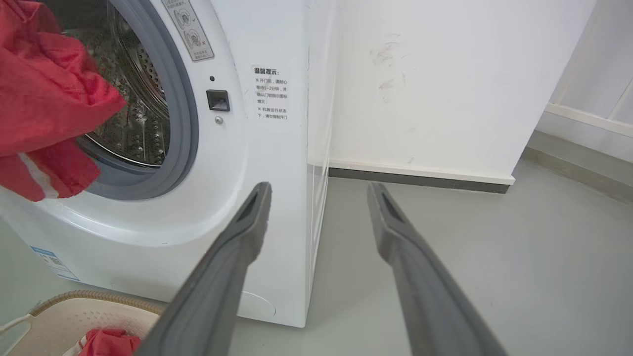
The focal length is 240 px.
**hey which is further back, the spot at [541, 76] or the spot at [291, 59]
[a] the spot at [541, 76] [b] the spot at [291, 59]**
a

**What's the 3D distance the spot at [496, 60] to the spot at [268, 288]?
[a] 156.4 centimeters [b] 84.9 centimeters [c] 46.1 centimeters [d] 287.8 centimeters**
b

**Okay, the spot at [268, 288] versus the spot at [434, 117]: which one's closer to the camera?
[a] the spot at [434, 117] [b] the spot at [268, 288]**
b

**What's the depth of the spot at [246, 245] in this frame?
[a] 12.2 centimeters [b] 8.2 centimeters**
b

